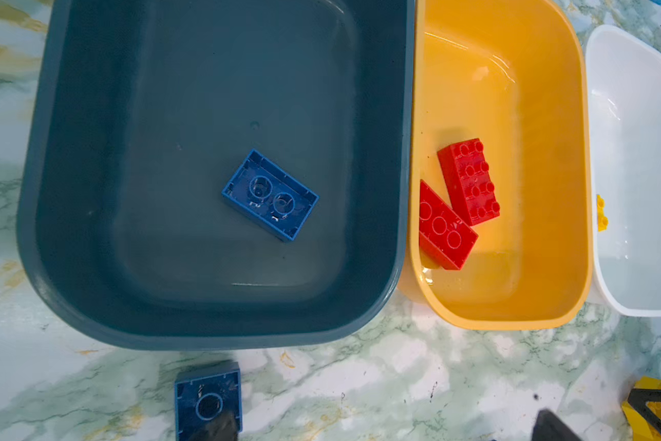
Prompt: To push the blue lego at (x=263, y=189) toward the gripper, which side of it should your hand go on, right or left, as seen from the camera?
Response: left

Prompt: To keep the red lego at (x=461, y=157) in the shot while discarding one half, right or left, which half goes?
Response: left

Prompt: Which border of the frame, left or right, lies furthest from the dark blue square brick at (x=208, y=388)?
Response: right

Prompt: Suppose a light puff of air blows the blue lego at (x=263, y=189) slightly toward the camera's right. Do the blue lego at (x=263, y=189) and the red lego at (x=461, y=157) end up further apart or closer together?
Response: closer together

